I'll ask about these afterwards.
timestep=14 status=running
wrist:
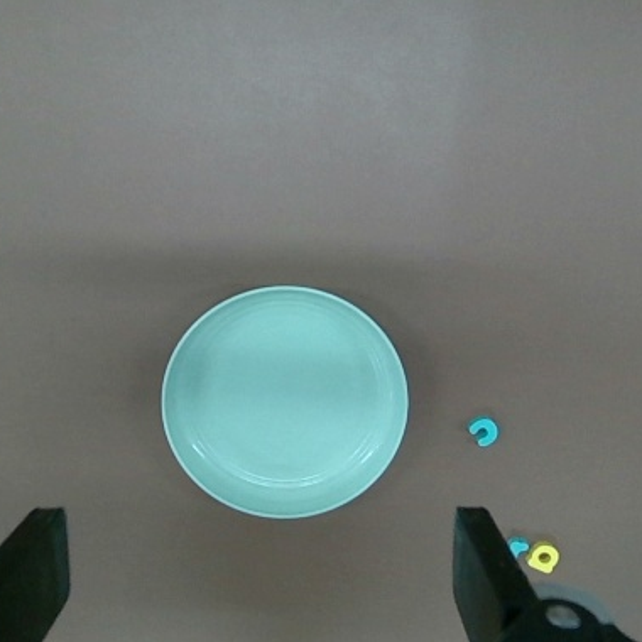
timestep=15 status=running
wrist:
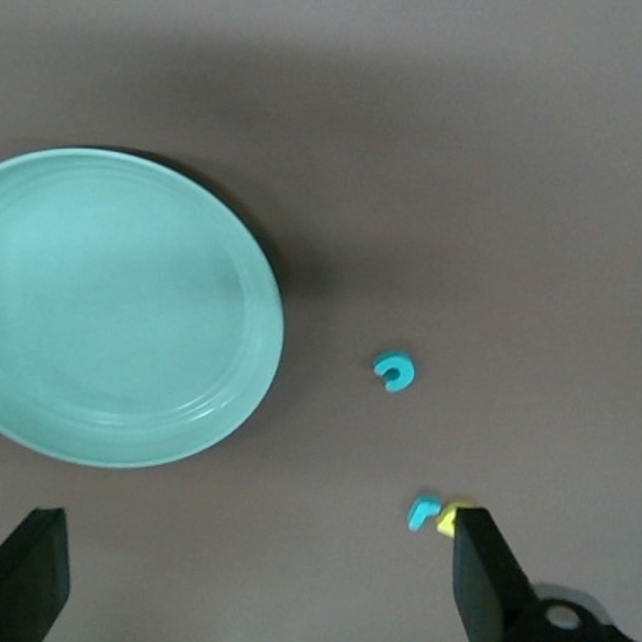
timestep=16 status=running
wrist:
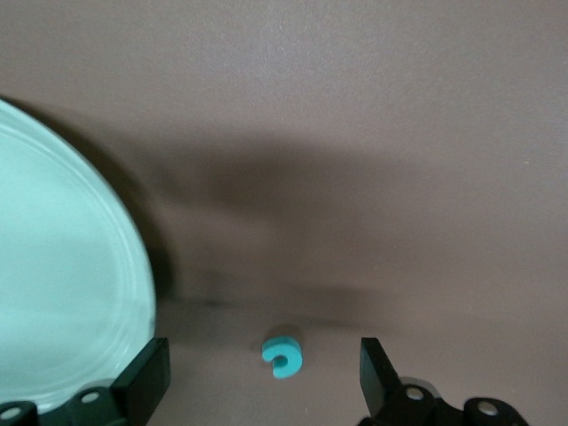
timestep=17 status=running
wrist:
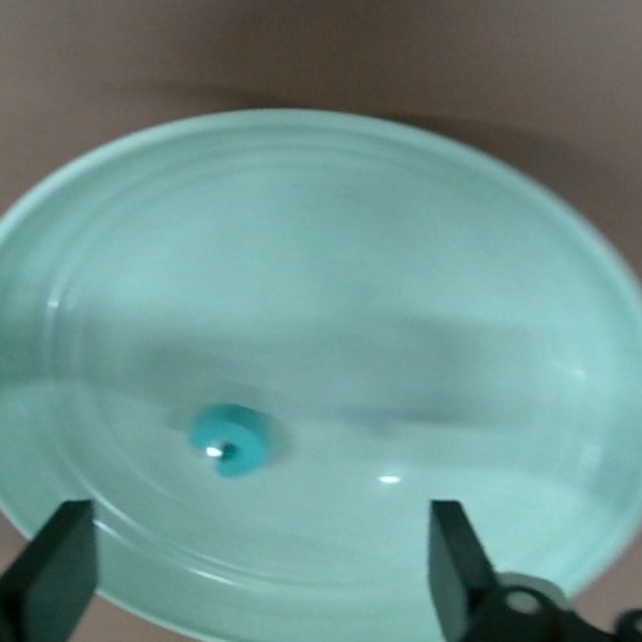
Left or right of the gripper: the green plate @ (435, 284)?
Right

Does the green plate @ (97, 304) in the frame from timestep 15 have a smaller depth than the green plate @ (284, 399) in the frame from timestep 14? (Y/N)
Y

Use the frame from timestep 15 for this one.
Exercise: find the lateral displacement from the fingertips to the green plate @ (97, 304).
109 mm to the left

